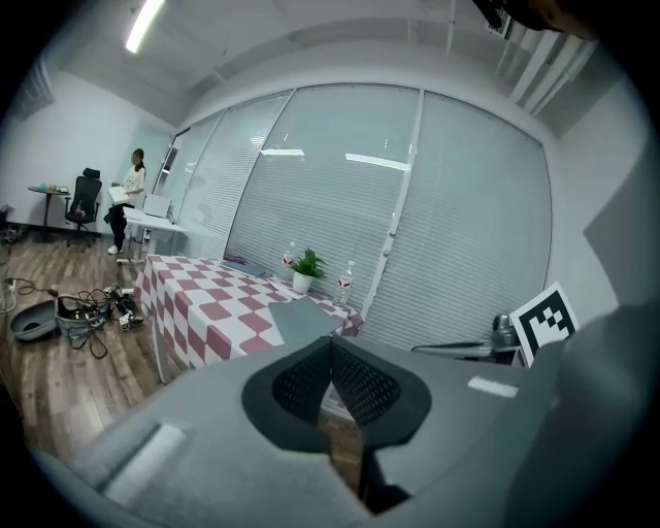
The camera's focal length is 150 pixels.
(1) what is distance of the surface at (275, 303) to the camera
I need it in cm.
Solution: 49.8 centimetres
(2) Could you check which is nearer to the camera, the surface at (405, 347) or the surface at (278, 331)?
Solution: the surface at (278, 331)
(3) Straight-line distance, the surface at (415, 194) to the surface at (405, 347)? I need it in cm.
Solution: 82.0 centimetres
